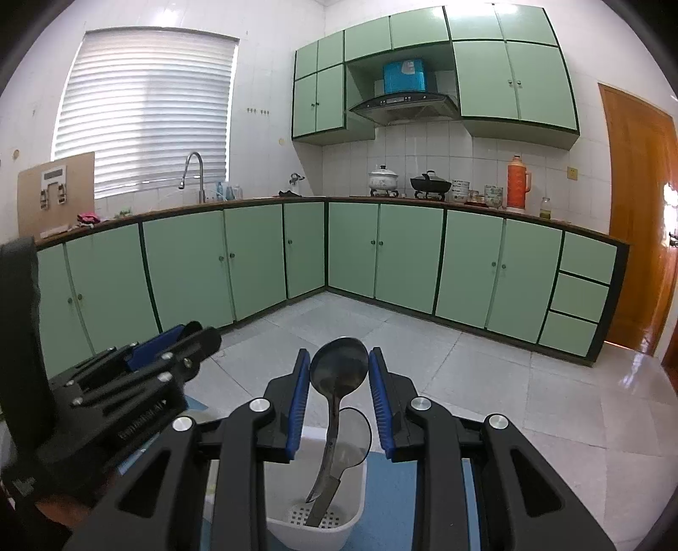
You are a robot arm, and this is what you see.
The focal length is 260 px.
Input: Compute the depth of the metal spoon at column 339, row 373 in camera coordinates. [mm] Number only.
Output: 112
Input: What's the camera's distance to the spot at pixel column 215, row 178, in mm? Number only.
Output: 1675
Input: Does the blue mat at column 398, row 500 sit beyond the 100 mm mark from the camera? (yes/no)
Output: yes
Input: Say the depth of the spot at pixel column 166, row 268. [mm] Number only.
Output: 1112
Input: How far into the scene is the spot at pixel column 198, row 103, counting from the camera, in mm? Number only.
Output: 1352
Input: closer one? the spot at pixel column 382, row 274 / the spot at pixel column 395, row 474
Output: spot at pixel column 395, row 474
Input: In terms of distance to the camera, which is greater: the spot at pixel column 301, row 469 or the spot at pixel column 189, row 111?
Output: spot at pixel column 189, row 111
